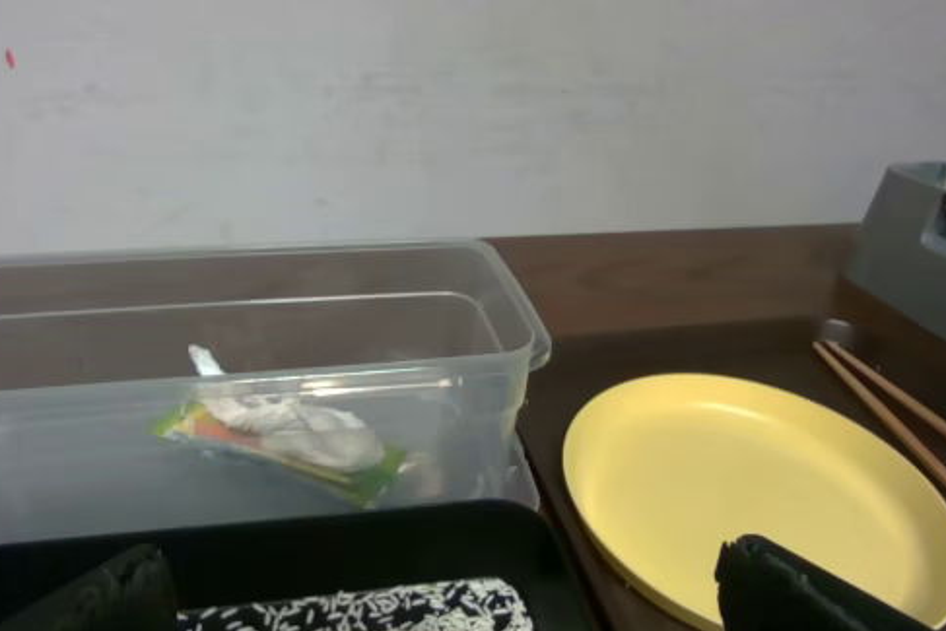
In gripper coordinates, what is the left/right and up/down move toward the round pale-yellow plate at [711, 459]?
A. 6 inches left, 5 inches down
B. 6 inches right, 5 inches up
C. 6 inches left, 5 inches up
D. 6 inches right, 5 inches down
D
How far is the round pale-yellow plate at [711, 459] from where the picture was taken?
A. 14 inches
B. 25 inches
A
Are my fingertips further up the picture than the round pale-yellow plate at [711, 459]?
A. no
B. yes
A
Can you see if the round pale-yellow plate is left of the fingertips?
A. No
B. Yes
A
